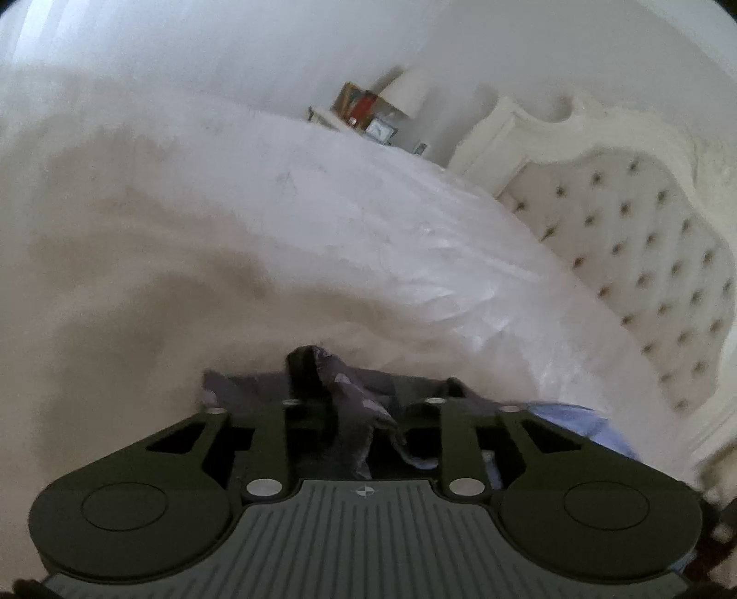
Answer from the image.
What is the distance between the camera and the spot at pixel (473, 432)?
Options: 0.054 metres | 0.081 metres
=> 0.081 metres
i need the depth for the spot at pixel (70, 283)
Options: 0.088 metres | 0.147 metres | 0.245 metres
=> 0.147 metres
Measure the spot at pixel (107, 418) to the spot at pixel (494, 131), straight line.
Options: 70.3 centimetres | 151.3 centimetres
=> 151.3 centimetres
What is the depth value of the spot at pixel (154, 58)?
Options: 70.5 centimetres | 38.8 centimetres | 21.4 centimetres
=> 70.5 centimetres
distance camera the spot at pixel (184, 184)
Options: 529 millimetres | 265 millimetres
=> 265 millimetres
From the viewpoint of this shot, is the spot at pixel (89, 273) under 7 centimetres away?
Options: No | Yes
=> No
